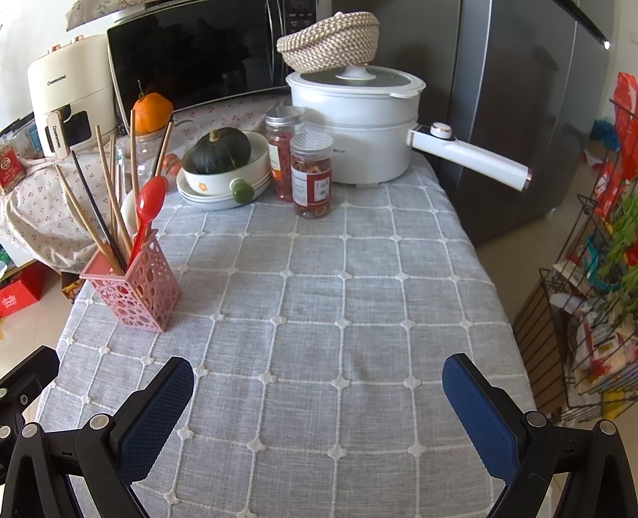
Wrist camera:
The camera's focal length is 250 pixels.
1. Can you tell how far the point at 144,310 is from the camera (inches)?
Close to 10.6 in.
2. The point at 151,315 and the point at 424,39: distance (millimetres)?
About 717 mm.
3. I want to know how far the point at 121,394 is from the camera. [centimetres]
24.2 cm from the camera.
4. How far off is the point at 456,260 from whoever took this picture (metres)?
The depth is 0.375 m.
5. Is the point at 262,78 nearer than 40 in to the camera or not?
yes
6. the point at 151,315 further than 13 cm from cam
yes
